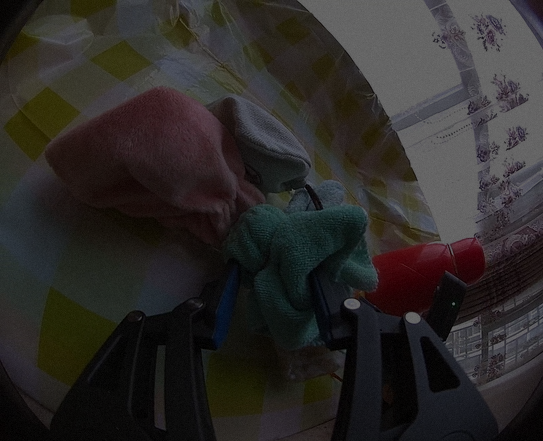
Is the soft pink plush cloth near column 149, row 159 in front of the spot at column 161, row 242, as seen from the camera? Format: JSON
{"value": true}

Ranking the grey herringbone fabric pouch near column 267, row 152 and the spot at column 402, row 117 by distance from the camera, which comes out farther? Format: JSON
{"value": "spot at column 402, row 117"}

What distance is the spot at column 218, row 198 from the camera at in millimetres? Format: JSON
{"value_mm": 120}

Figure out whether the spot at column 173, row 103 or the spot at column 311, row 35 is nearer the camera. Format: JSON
{"value": "spot at column 173, row 103"}

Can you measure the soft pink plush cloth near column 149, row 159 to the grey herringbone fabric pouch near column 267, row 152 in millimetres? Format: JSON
{"value_mm": 77}

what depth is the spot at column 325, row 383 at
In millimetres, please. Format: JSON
{"value_mm": 174}

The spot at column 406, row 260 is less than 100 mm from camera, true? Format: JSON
{"value": false}

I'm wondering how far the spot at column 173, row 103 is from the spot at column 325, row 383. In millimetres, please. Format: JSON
{"value_mm": 284}

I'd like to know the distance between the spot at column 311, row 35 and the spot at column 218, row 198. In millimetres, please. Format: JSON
{"value_mm": 416}

